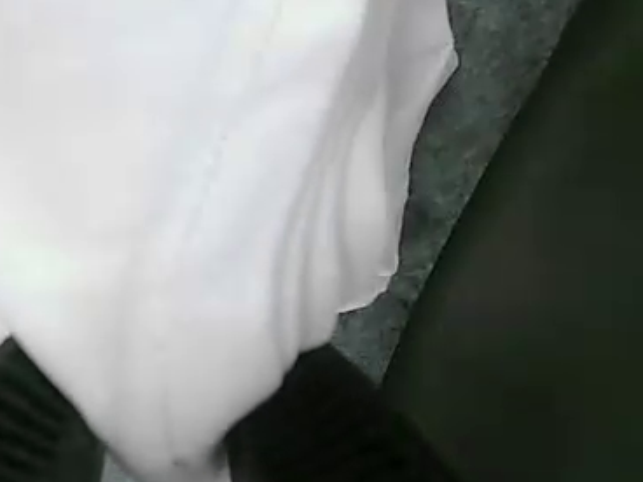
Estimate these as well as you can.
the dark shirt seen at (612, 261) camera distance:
18.2 centimetres.
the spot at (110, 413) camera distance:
10.1 centimetres.
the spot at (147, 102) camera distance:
10.9 centimetres.
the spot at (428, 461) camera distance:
9.3 centimetres.
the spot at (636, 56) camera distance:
16.8 centimetres.
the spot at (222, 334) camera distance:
10.1 centimetres.
